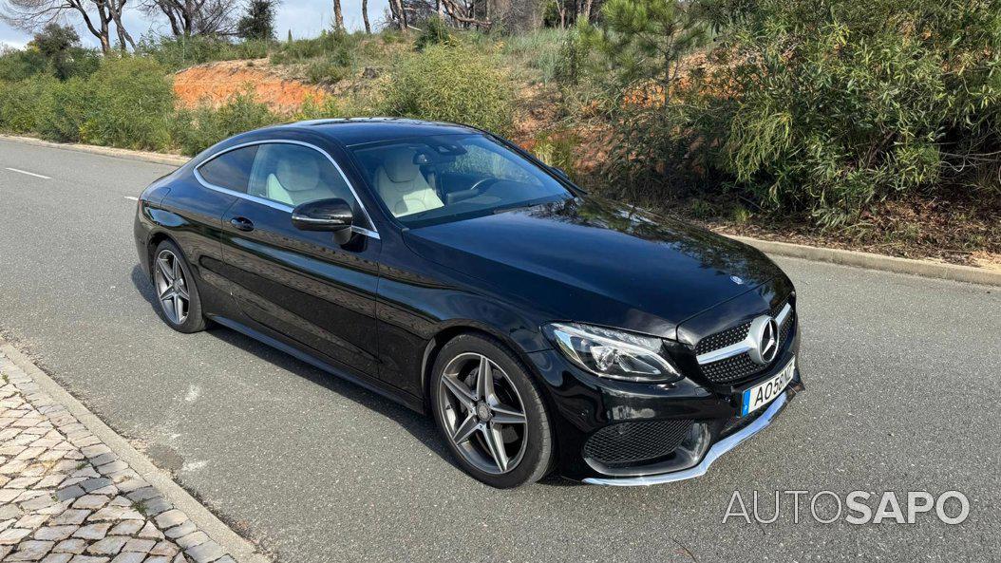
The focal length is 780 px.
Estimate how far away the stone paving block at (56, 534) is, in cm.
321.1
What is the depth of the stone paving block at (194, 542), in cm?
318.0
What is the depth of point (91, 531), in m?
3.22
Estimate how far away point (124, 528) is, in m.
3.25
